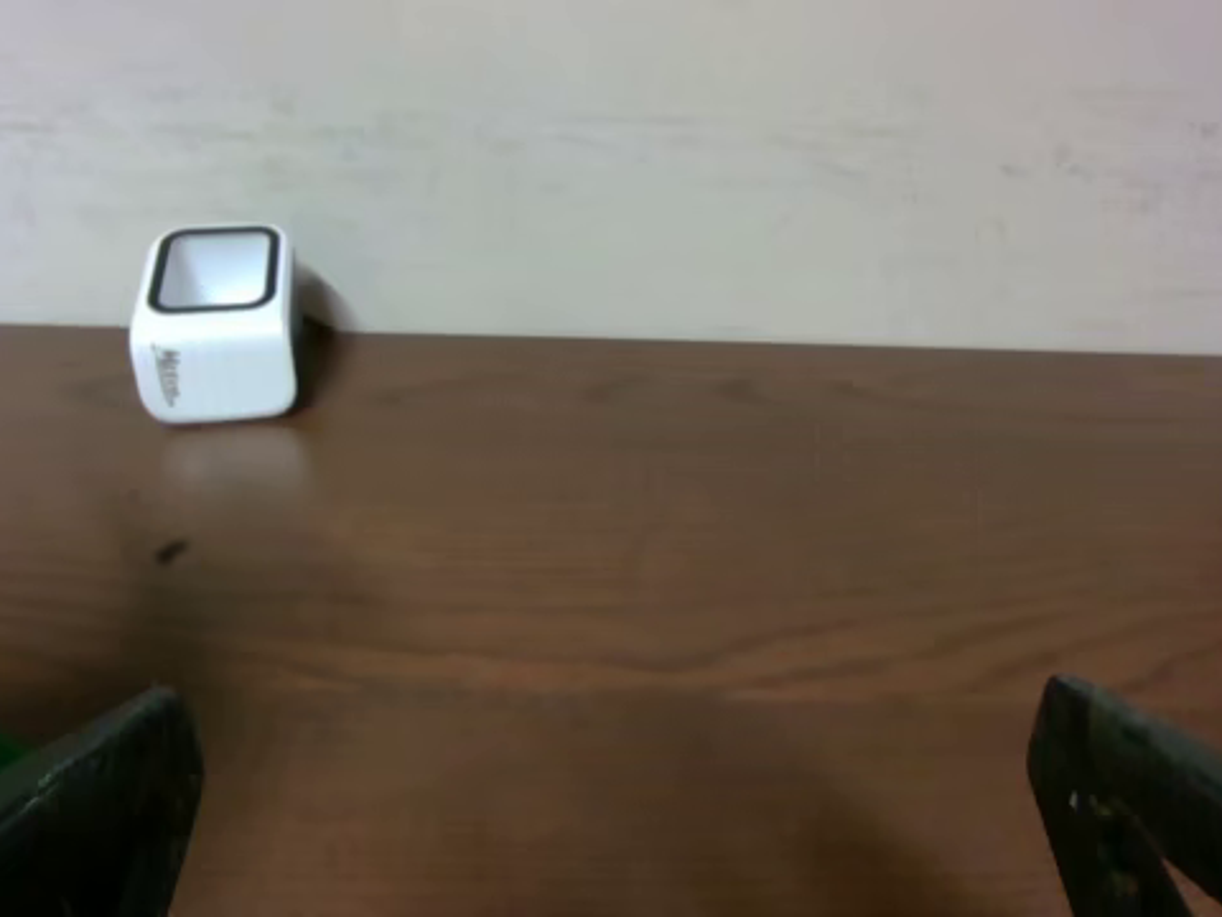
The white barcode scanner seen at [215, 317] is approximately 0.089 m in width.
